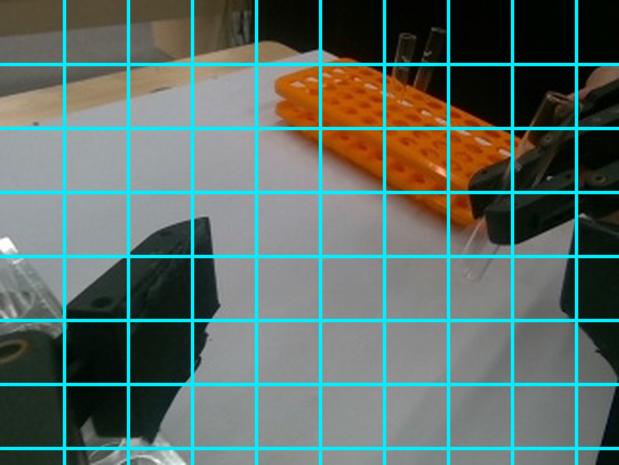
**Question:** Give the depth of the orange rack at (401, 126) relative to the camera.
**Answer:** 393 mm.

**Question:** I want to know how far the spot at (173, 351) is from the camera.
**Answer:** 82 mm.

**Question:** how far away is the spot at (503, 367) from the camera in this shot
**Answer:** 260 mm.

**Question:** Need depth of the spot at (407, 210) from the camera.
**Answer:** 369 mm.

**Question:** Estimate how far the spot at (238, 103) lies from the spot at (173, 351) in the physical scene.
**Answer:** 428 mm.

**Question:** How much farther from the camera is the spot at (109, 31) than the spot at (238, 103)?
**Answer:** 1675 mm.

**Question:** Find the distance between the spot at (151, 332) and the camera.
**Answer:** 75 mm.

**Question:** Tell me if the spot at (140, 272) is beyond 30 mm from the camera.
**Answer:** Yes.

